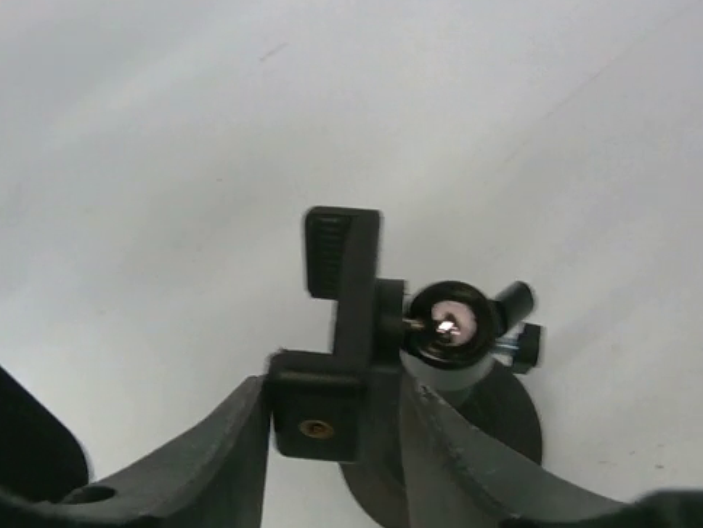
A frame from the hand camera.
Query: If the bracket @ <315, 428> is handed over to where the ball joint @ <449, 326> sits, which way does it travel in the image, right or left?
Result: Right.
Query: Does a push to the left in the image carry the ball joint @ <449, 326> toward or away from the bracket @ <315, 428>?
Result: Toward.
